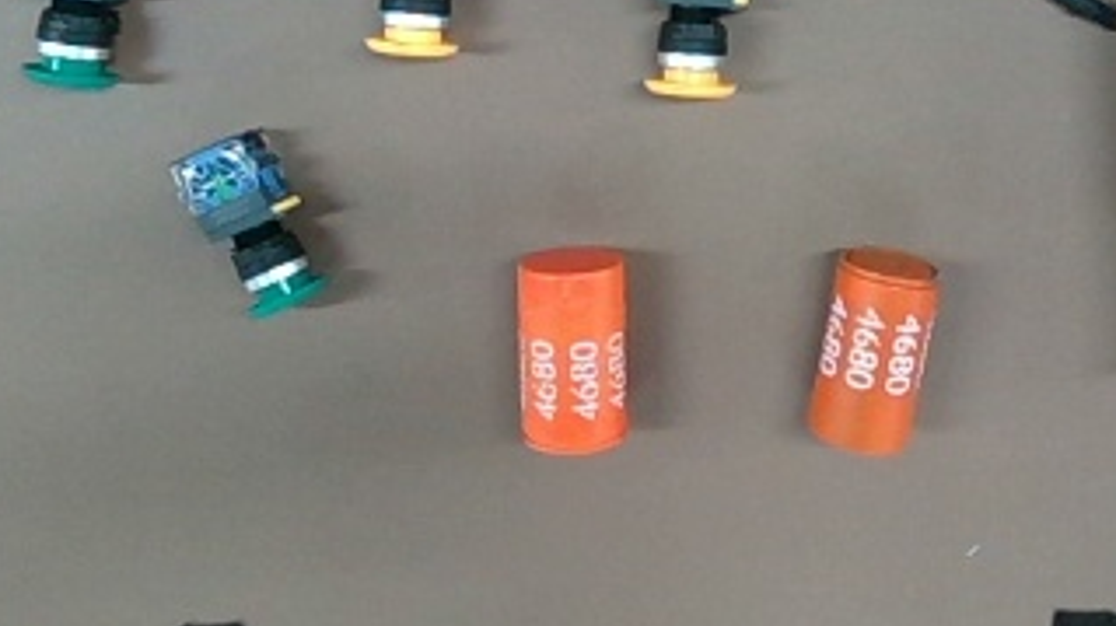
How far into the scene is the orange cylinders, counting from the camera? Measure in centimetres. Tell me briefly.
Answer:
Somewhere near 57.1 cm.
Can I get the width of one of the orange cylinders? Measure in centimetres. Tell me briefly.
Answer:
Close to 4.6 cm.
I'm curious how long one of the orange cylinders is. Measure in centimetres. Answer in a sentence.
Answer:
That's around 8.6 cm.
